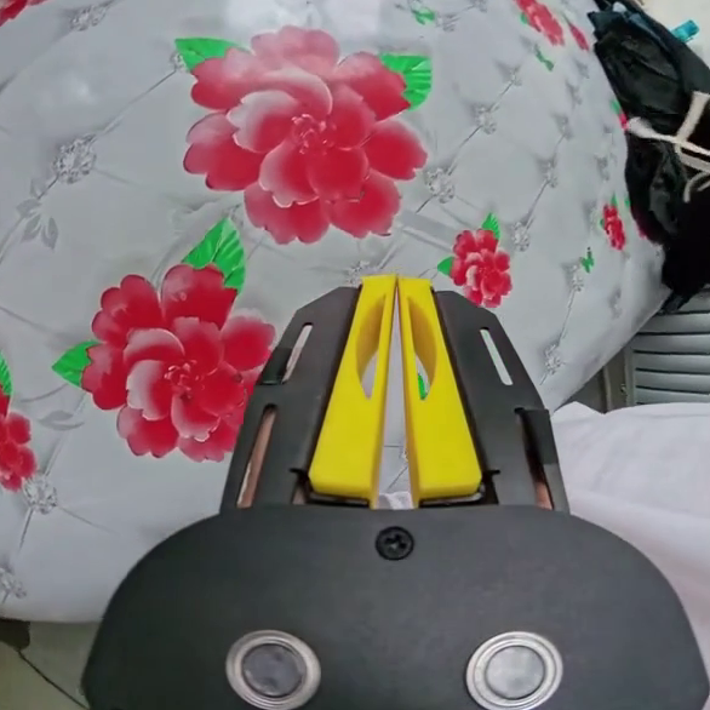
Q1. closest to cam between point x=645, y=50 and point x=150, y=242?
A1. It looks like point x=150, y=242 is nearer.

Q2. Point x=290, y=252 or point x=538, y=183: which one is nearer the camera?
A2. Looks like point x=290, y=252.

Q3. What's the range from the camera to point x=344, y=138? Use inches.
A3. About 9.1 inches from the camera.

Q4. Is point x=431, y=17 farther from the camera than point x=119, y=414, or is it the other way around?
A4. That's point x=431, y=17.

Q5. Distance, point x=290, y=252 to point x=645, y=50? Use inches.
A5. Around 37.5 inches, point to point.

